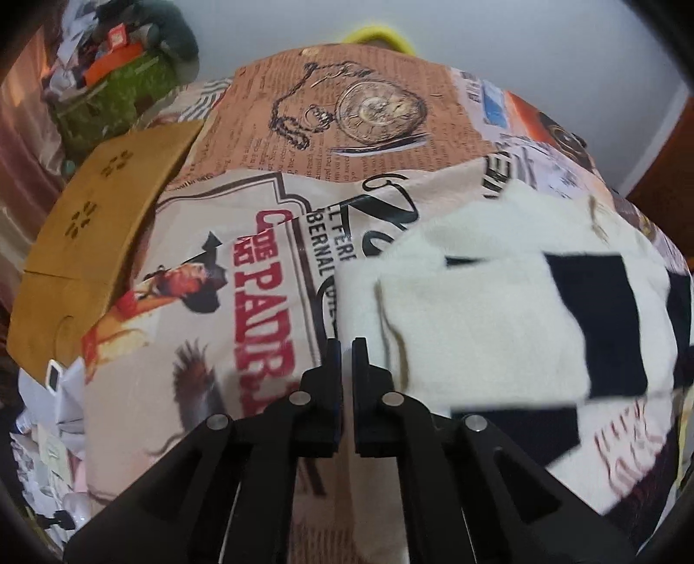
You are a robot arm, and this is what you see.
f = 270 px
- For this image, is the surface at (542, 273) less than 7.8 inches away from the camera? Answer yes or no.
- yes
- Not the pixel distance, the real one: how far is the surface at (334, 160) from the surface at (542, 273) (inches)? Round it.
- 10 inches
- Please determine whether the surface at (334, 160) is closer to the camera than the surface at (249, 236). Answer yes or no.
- no
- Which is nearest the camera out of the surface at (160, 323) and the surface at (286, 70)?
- the surface at (160, 323)
